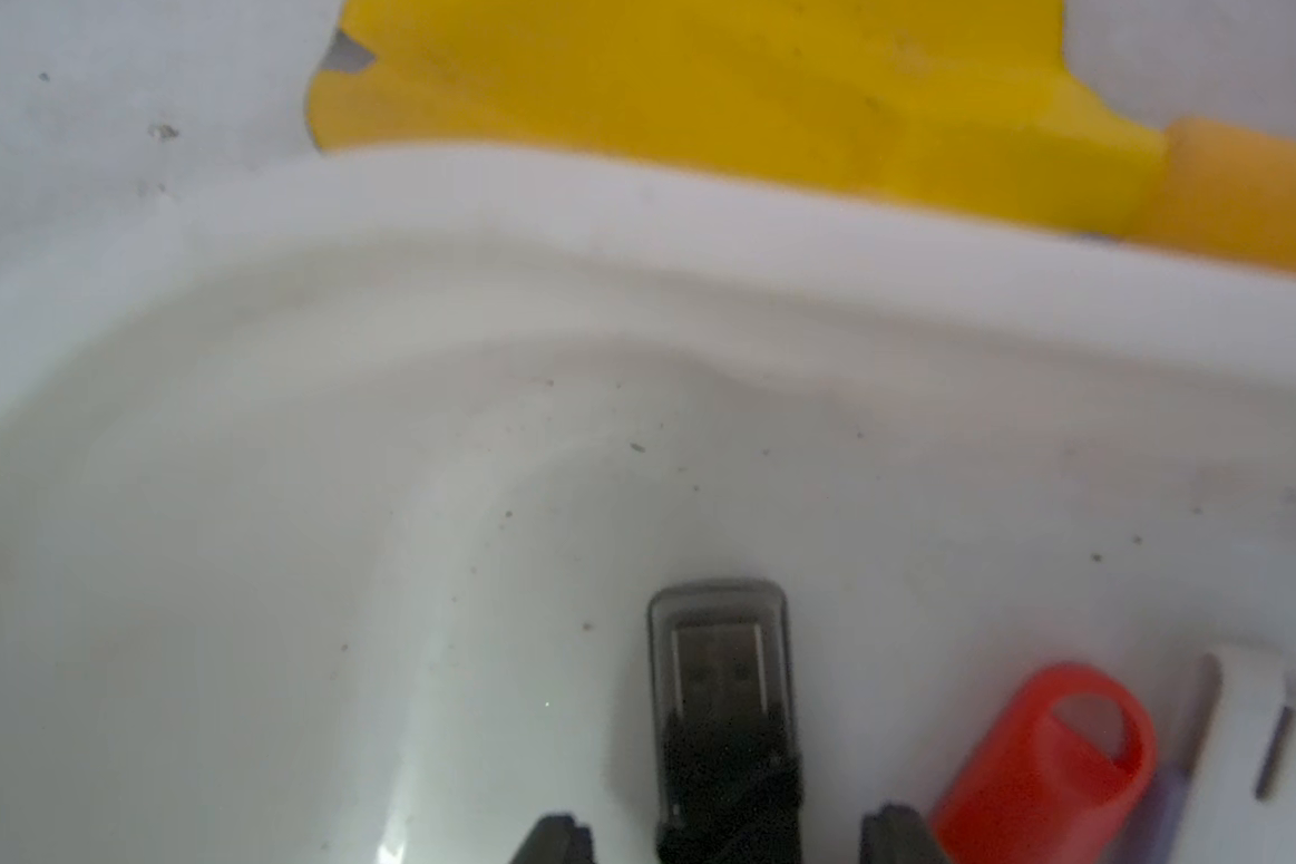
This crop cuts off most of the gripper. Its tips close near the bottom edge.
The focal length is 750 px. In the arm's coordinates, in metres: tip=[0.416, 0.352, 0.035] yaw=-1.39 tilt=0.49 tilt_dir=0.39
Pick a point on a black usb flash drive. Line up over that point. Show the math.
Black usb flash drive: pixel (729, 755)
Going straight down, the gripper lands at: (727, 838)
Gap right in the image ≈ 0.000 m
Gap up in the image ≈ 0.010 m
Image right, in the arm's axes = (cos(yaw), sin(yaw)) = (cos(-1.39), sin(-1.39)) = (0.180, -0.984)
Image up, in the arm's axes = (-sin(yaw), cos(yaw)) = (0.984, 0.180)
Move = gap right · image right + gap up · image up = 0.000 · (0.180, -0.984) + 0.010 · (0.984, 0.180) = (0.010, 0.002) m
Target = tip + move = (0.416, 0.352) + (0.010, 0.002) = (0.426, 0.354) m
Distance to move = √(0.010² + 0.002²) = 0.010 m
Lined up to begin with (within 0.02 m)? 0.010 < 0.02, so yes
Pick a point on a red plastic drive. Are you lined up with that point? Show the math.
Red plastic drive: pixel (1042, 776)
Going straight down, the gripper lands at: (727, 838)
Gap right in the image ≈ 0.039 m
Gap up in the image ≈ 0.010 m
Image right, in the arm's axes = (cos(yaw), sin(yaw)) = (cos(-1.39), sin(-1.39)) = (0.180, -0.984)
Image up, in the arm's axes = (-sin(yaw), cos(yaw)) = (0.984, 0.180)
Move = gap right · image right + gap up · image up = 0.039 · (0.180, -0.984) + 0.010 · (0.984, 0.180) = (0.017, -0.037) m
Target = tip + move = (0.416, 0.352) + (0.017, -0.037) = (0.433, 0.315) m
Distance to move = √(0.017² + (-0.037)²) = 0.041 m
Lined up (within 0.02 m)? 0.041 ≥ 0.02, so no
